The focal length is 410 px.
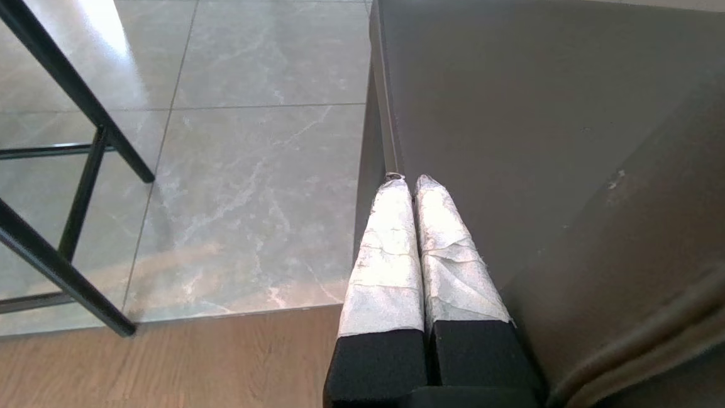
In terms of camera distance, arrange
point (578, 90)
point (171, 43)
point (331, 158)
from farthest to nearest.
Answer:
point (171, 43)
point (331, 158)
point (578, 90)

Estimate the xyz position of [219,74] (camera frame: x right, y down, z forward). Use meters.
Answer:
(-0.424, -0.383, 1.226)

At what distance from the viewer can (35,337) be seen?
28.69 inches

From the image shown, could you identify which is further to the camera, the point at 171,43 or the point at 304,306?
the point at 171,43

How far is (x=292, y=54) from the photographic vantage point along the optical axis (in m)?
1.310

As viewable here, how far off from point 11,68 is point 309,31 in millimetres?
863

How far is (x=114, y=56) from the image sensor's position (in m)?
1.253

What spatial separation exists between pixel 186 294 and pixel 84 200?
24.3 cm

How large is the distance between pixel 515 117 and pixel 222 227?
73.7cm

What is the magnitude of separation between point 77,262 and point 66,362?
206 millimetres

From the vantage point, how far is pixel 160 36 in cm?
133.3

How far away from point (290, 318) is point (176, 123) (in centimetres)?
64.1

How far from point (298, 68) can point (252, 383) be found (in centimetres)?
91.8

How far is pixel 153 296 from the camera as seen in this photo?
0.788 metres

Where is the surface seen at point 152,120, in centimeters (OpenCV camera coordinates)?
(-55.3, -22.0, 109.2)

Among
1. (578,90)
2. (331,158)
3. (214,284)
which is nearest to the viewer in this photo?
(578,90)

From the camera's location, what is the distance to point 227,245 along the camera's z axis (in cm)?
86.8

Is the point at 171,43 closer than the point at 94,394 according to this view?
No

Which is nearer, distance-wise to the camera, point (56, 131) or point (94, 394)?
point (94, 394)

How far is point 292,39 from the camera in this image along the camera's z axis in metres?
1.366

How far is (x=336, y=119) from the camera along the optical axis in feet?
3.710

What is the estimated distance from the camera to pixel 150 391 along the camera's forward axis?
0.686 metres

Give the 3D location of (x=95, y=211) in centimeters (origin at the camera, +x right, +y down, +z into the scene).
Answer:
(-58.3, 1.7, 90.2)
